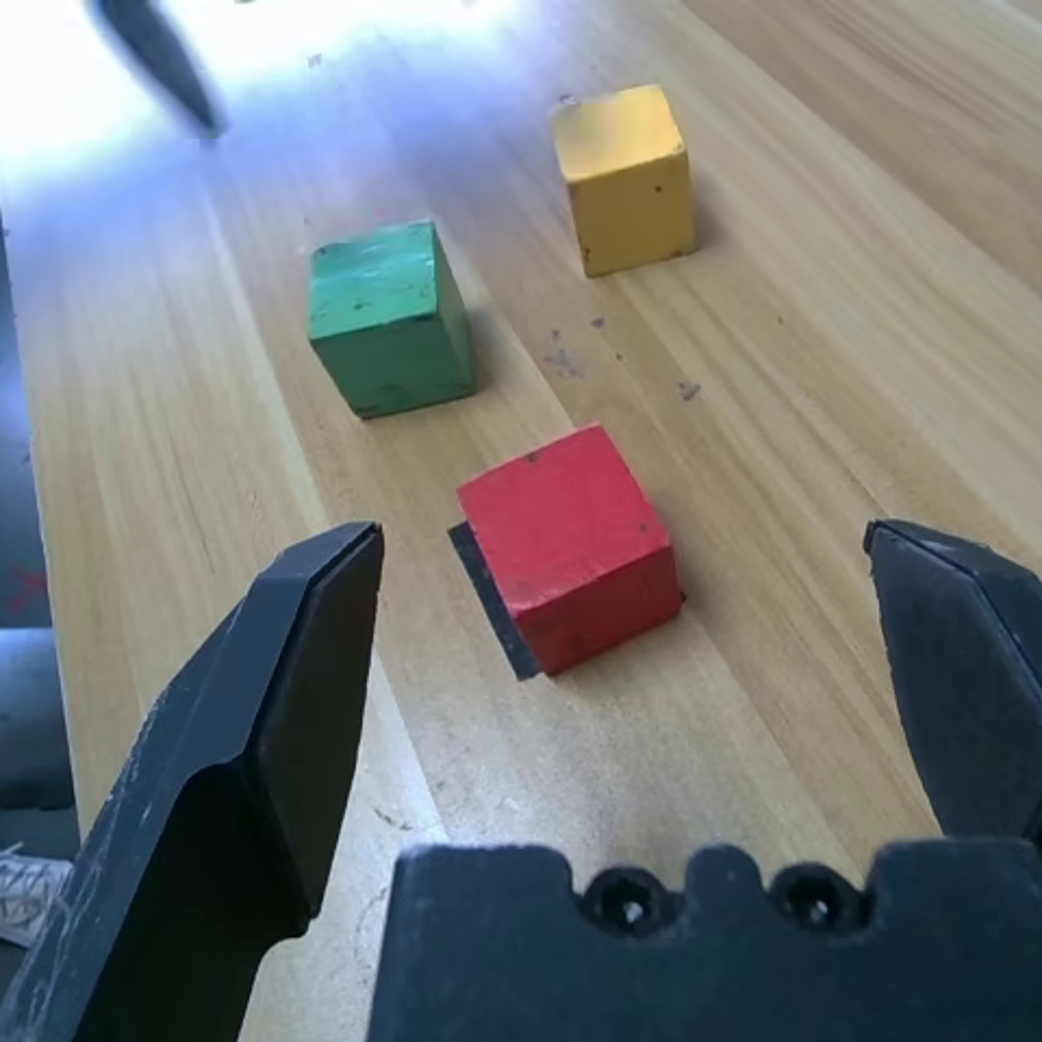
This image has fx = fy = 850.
Operator: Test: the matte yellow cube width greater than 1.7 centimeters?
Robot: Yes.
Operator: To pick up the red block at (574, 541), how wide is it across?
Robot: 4 centimeters.
Operator: how far between the red block at (574, 541) and the green block at (389, 326)
Robot: 10 centimeters.
Operator: What's the biggest dimension of the matte yellow cube?
Robot: 6 centimeters.
Operator: Which is the more faraway one, the red block at (574, 541) or the green block at (389, 326)?
Robot: The green block.
